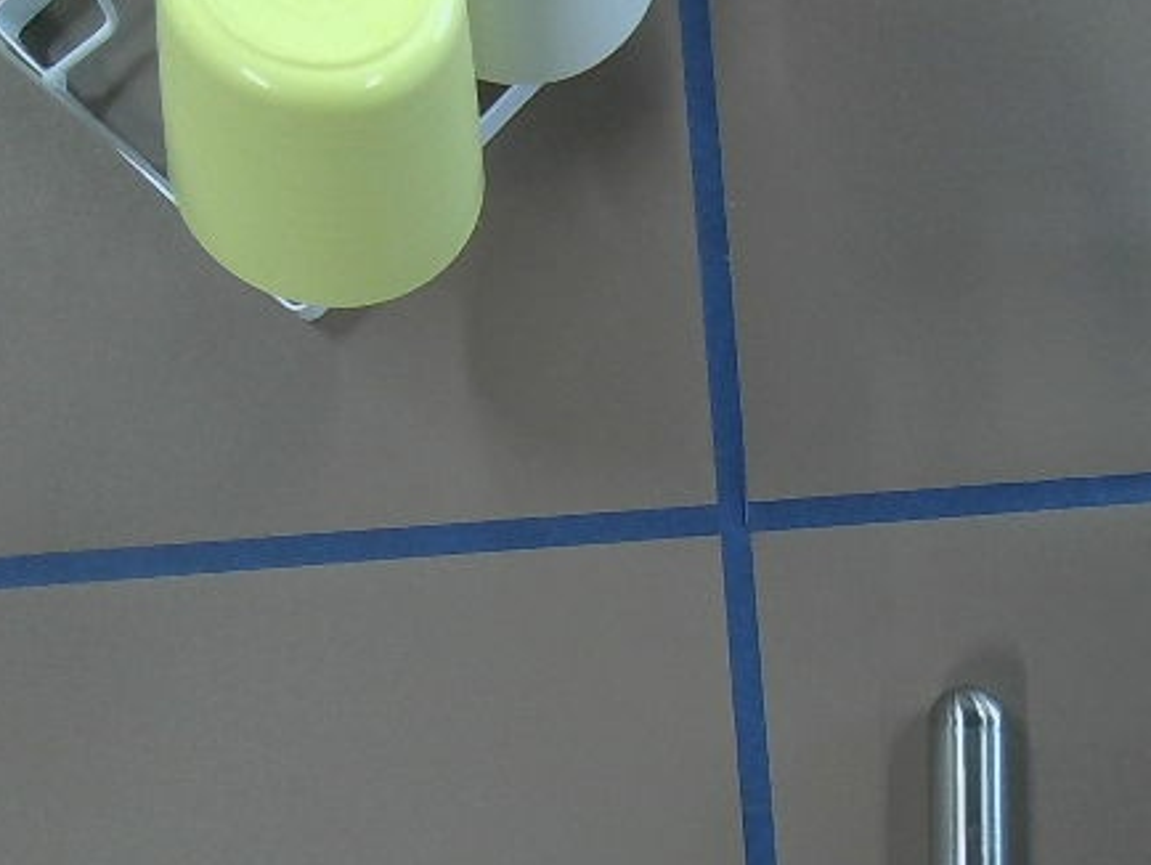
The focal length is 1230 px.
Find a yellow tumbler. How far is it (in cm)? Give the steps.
Position in the image: (314, 54)
Endpoints: (166, 127), (475, 109)
Apparent span = √((475 − 166)² + (127 − 109)²) = 310 px
Actual span ≈ 6.5 cm
Depth = focal length × actual span ÷ apparent span = 1230 × 6.5 ÷ 310 = 25.8 cm
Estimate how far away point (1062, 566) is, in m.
0.400
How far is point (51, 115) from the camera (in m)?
0.384
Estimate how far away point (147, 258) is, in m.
0.385
